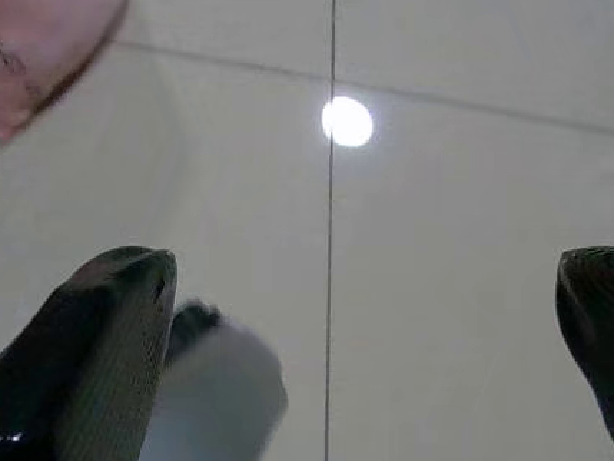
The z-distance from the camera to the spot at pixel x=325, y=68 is 73 cm.
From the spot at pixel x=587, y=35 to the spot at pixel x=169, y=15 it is 61 cm.
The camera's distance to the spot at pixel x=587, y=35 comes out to 86 cm.
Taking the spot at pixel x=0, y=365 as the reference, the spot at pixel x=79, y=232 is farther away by 53 cm.
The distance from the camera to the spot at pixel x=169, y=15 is 69 cm.
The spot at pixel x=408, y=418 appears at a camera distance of 62 cm.
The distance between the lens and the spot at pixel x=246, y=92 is 69 cm.
